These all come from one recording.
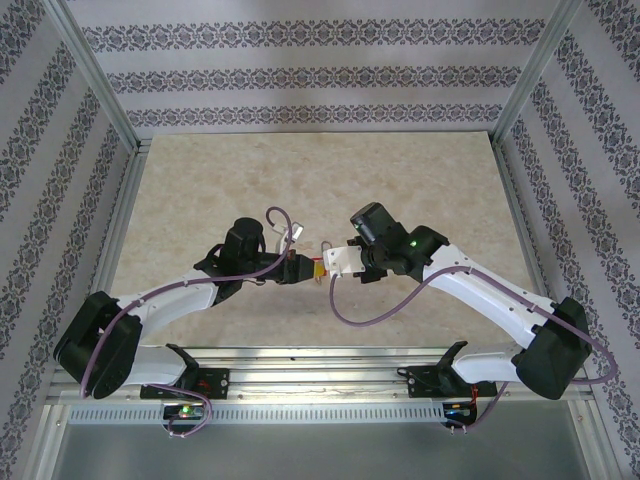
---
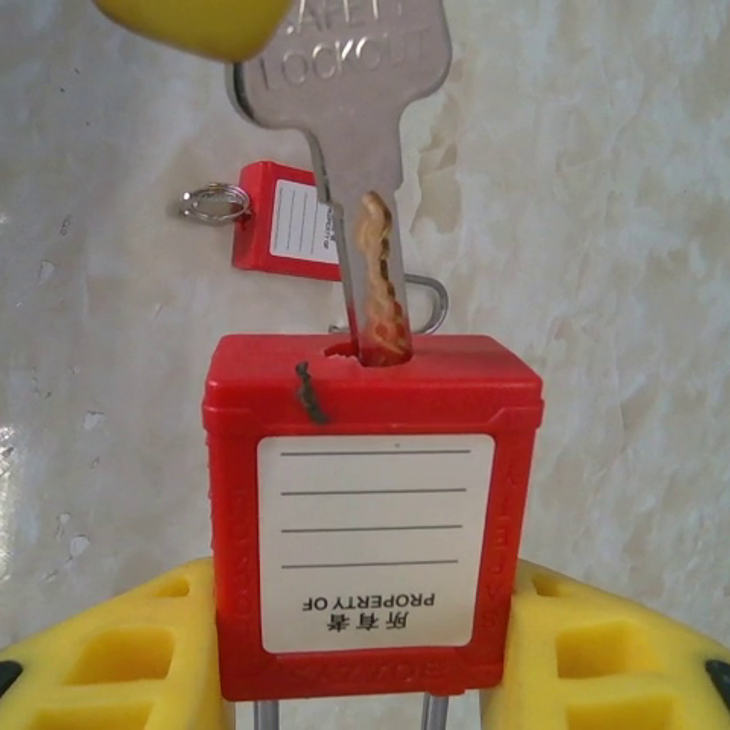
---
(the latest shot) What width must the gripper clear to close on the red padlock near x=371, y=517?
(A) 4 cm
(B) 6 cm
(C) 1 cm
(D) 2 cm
(A)
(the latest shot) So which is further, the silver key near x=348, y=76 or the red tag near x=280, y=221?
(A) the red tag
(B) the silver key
(A)
